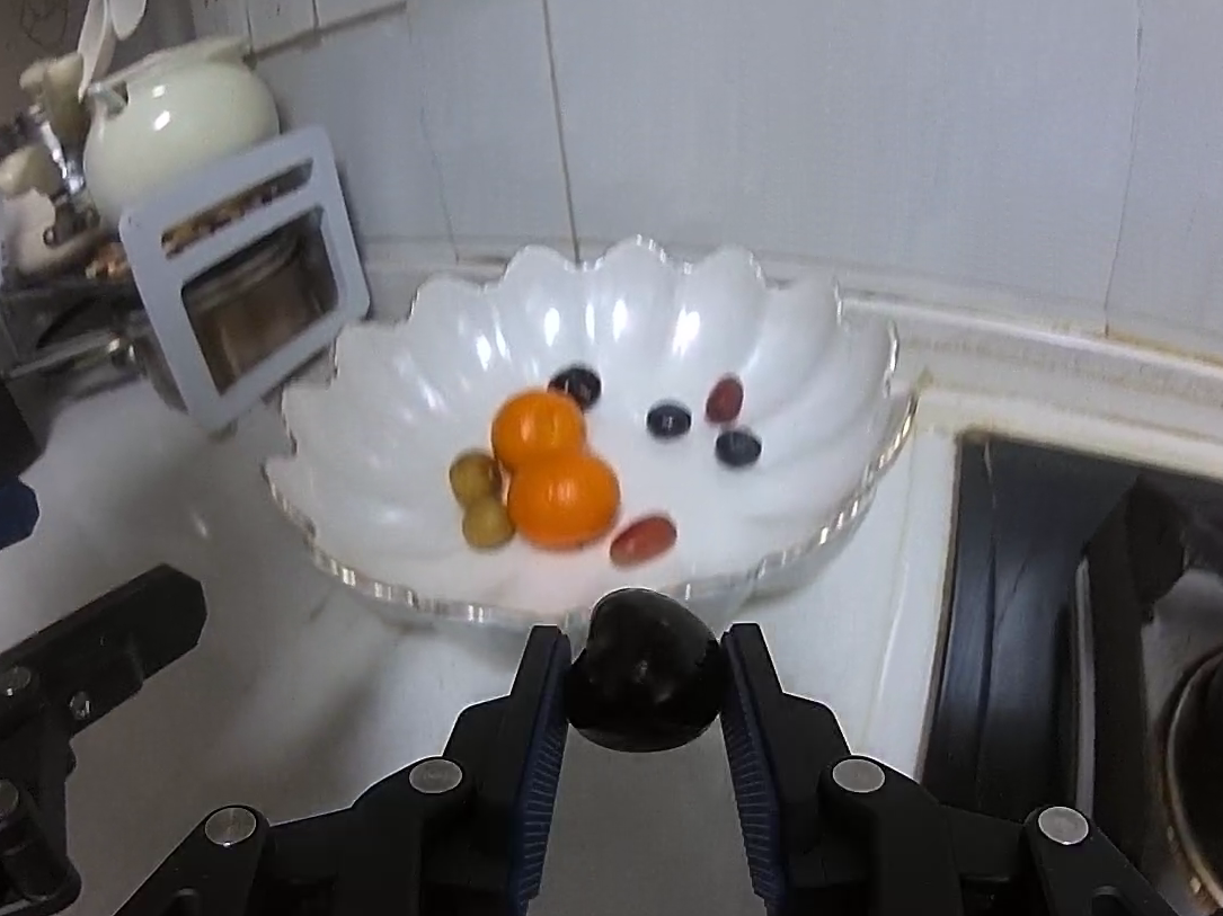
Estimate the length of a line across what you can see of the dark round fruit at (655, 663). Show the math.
Real size ≈ 2.8 cm
Edge pixels: (620, 751), (680, 604)
Size in pixels = √((680 − 620)² + (751 − 604)²) = 159 px
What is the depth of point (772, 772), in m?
0.081
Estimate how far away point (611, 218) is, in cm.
43.0
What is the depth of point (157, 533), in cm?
33.9
